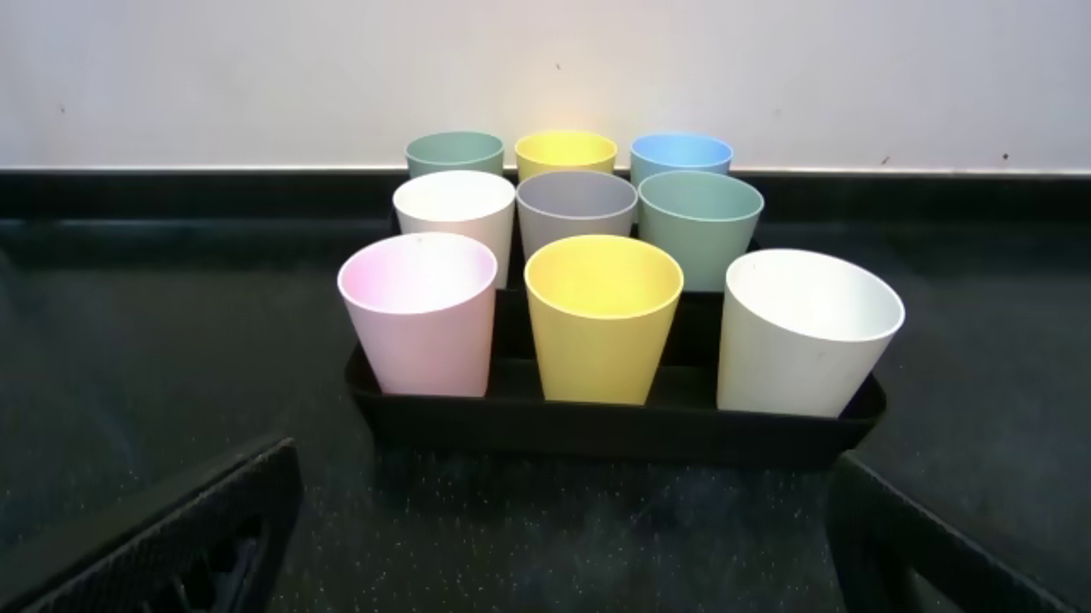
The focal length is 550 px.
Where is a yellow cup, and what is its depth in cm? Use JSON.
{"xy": [600, 319], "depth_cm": 24.4}
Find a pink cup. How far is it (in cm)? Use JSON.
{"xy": [418, 315], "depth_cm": 25.0}
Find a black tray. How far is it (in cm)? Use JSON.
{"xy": [563, 424], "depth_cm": 27.2}
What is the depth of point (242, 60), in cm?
46.6
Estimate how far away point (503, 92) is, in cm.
46.5
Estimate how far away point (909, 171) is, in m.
0.471
